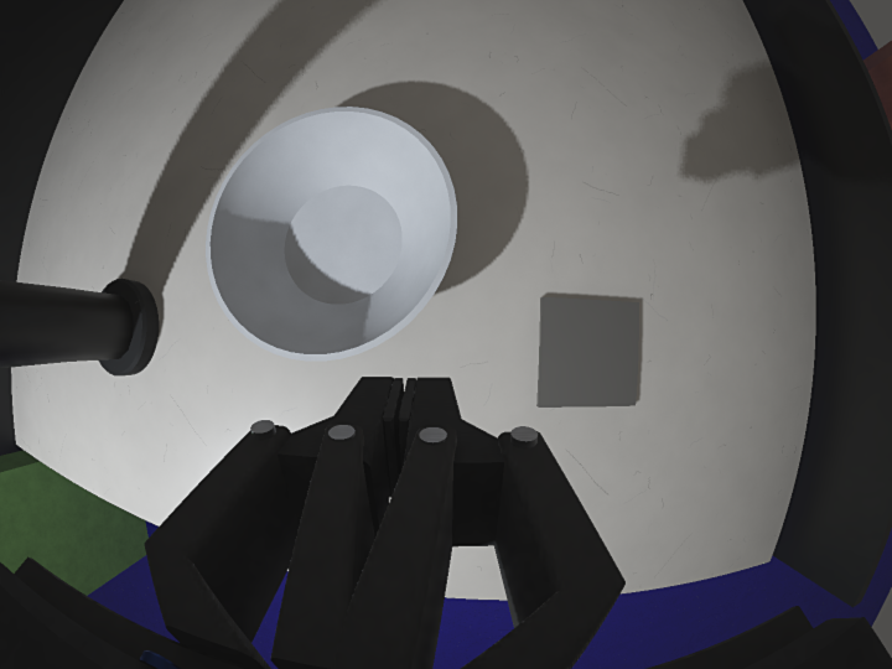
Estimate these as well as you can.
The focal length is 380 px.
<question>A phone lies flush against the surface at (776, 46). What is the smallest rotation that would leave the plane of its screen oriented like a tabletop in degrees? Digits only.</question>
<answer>90</answer>
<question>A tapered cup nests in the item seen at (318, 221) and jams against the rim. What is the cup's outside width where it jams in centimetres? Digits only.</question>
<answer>16.2</answer>
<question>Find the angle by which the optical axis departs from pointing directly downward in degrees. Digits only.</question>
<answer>1</answer>
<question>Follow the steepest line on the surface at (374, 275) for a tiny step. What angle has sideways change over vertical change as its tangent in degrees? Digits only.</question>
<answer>90</answer>
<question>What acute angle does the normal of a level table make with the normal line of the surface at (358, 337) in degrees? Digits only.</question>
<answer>60</answer>
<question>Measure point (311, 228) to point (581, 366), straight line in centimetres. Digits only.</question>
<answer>22.5</answer>
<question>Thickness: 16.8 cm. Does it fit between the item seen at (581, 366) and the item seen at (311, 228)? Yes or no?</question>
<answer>no</answer>
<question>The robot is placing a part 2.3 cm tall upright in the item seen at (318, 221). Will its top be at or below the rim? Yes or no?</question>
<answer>yes</answer>
